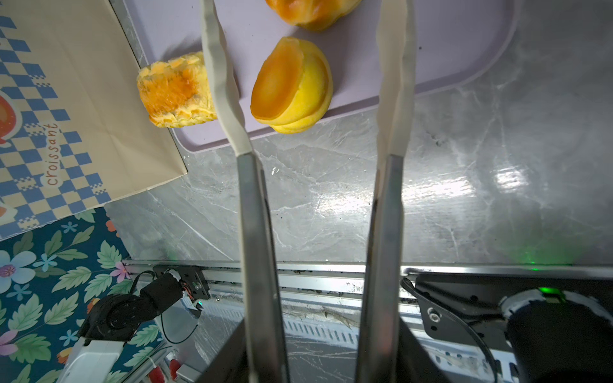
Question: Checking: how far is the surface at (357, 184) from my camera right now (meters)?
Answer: 0.222

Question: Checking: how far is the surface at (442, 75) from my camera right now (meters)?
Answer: 0.160

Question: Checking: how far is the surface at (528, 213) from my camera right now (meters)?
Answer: 0.166

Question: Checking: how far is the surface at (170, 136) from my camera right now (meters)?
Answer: 0.335

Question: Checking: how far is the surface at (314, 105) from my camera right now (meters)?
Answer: 0.157

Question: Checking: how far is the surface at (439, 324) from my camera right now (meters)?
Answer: 0.209

